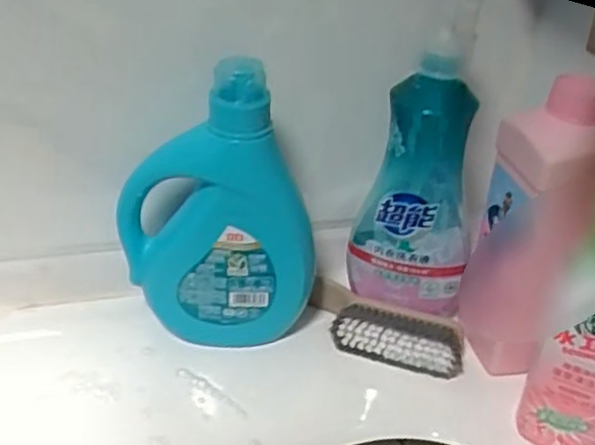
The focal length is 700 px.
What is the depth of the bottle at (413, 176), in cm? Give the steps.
Edges: (449, 75), (394, 305)
Actual size ≈ 19.2 cm
Size in the image = √((449 − 394)² + (305 − 75)²) = 236 px
Depth = focal length × actual size ÷ size in the image = 700 × 19.2 ÷ 236 = 56.9 cm
